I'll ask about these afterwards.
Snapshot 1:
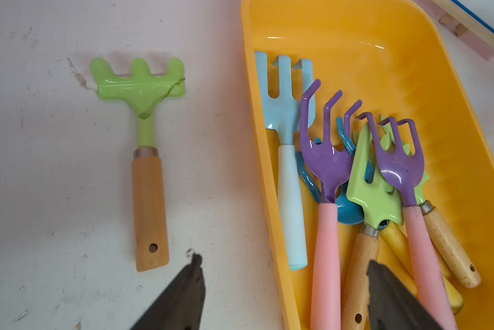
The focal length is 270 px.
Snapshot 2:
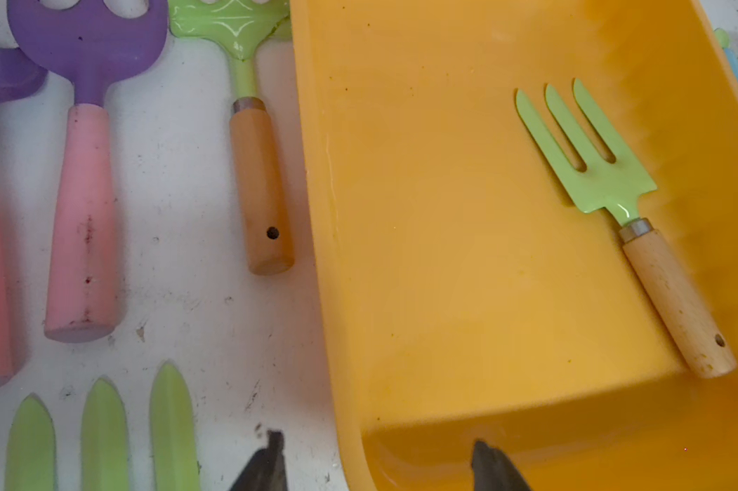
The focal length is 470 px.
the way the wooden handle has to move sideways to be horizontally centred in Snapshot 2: left.
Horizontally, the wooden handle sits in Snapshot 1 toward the right.
